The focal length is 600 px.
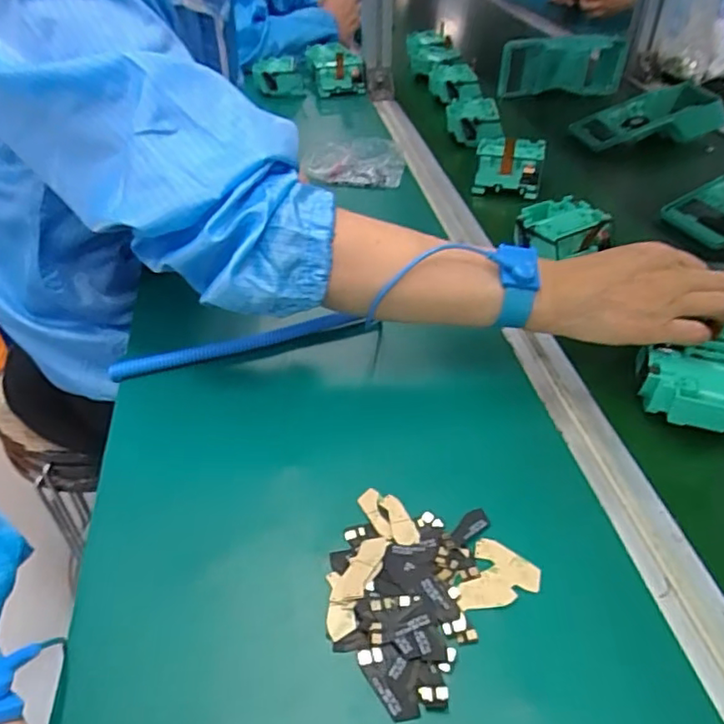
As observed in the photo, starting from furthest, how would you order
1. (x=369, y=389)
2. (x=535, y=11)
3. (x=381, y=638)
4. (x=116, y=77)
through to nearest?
(x=535, y=11)
(x=369, y=389)
(x=116, y=77)
(x=381, y=638)

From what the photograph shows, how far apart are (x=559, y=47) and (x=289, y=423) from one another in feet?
2.824

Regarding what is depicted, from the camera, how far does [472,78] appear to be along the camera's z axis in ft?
3.078

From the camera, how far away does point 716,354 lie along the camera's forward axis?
1.354ft

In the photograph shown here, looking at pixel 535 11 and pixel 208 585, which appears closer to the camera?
pixel 208 585

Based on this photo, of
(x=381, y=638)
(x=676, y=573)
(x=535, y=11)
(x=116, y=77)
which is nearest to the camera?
(x=381, y=638)

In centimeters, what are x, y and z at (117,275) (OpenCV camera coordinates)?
(-23.2, -8.2, 56.5)

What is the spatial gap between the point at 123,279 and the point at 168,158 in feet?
0.767

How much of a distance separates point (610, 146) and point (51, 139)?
708mm

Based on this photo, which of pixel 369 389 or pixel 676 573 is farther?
pixel 369 389

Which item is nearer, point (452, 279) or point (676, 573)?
point (676, 573)

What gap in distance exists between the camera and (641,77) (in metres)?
1.083

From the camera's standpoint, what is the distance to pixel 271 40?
1094mm

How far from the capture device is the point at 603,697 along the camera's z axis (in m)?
0.275

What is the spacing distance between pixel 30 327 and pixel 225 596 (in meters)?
0.380

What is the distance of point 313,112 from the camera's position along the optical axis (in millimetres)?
948

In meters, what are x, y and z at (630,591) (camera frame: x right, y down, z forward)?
(0.141, 0.121, 0.315)

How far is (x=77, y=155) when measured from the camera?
40.3cm

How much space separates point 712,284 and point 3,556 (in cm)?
44.3

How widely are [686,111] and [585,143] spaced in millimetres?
134

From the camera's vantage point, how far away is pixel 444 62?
3.324 feet

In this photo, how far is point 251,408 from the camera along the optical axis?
1.465 ft

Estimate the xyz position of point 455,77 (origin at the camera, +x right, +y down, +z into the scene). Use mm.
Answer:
(151, -456, 958)
